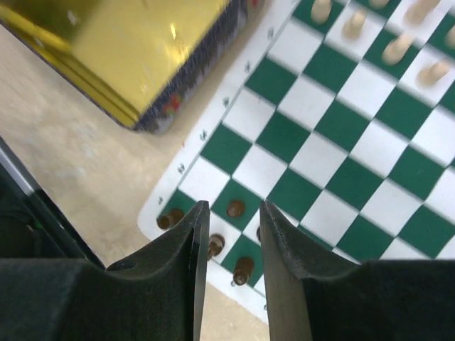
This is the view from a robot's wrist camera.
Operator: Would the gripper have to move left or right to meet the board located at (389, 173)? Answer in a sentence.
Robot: For alignment with the board located at (389, 173), the direction of travel is right.
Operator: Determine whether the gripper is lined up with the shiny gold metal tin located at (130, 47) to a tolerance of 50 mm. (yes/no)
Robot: No.
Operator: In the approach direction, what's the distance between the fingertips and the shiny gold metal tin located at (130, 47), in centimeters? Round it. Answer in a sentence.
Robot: The along-axis distance from the fingertips to the shiny gold metal tin located at (130, 47) works out to 20 cm.
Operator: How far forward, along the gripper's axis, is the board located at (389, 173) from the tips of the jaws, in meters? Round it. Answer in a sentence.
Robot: The forward distance from the fingertips along the tool axis to the board located at (389, 173) is 0.09 m.
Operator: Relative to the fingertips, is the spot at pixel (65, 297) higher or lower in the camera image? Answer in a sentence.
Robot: In the camera image, the spot at pixel (65, 297) appears lower than the fingertips.
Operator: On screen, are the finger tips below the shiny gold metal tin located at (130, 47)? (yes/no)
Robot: Yes.
